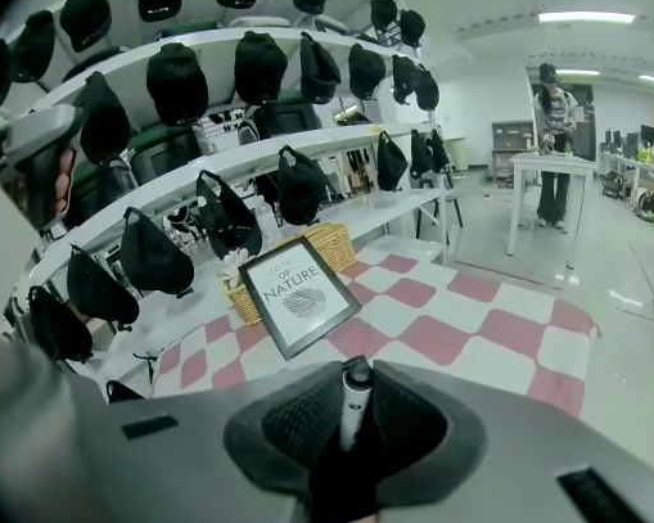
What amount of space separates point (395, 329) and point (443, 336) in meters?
0.071

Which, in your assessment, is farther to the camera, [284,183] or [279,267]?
[284,183]

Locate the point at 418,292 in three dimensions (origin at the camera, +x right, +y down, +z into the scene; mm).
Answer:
(159, 54, 313)

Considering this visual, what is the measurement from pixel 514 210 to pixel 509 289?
1.380 meters

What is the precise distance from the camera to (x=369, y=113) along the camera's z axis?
1279mm

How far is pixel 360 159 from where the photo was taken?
151.6cm

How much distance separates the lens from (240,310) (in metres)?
0.382

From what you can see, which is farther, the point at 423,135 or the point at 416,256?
the point at 416,256

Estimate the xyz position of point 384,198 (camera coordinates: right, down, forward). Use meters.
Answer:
(0.371, -0.418, 1.201)

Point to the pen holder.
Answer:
(332, 483)

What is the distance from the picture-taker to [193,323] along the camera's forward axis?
0.535 metres

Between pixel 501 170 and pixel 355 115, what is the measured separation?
3690 millimetres

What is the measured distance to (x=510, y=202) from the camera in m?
1.965

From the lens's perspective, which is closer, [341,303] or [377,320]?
[377,320]

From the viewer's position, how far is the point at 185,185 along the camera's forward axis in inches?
18.23

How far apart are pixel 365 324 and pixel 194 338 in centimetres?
41.0

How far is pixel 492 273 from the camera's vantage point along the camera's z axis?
1.072m

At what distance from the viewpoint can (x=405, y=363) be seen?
0.211 metres
